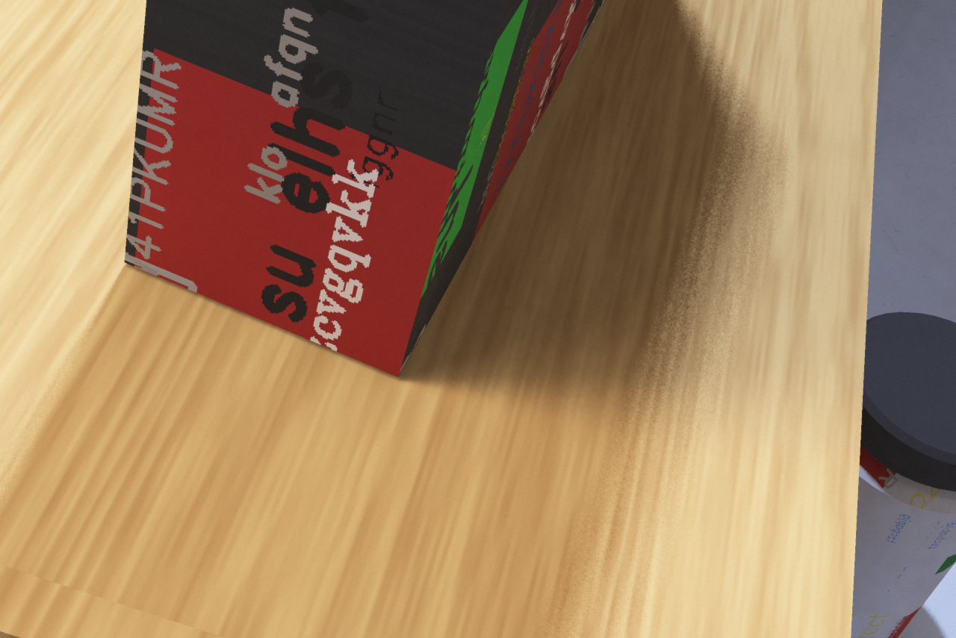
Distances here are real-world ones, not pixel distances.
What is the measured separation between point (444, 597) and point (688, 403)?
0.223 feet

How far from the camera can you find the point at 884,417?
430 mm

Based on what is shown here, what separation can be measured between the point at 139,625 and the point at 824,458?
0.425ft

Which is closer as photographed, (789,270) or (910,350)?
(789,270)

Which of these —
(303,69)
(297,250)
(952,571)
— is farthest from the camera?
(952,571)

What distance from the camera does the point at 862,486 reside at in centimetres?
44.1

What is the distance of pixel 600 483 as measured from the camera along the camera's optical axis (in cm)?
26.7

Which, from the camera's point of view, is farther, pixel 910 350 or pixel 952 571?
pixel 952 571

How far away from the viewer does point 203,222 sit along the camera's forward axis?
263 millimetres

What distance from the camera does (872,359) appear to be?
446 mm

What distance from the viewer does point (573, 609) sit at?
247 mm

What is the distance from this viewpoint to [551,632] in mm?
243

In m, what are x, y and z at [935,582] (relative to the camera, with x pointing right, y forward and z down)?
(0.142, 0.472, 0.082)

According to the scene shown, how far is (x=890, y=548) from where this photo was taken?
45.0cm

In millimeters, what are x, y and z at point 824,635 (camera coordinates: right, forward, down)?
(58, 255, 53)

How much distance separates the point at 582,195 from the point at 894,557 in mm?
193

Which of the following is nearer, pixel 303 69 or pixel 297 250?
pixel 303 69

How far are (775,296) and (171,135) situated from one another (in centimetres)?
12.9

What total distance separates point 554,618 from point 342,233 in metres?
0.072

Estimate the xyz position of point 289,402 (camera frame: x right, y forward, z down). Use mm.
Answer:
(-33, 264, 14)

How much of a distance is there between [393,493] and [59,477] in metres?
0.054

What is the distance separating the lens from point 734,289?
31.1 centimetres

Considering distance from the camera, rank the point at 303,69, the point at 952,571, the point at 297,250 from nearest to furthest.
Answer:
the point at 303,69 → the point at 297,250 → the point at 952,571
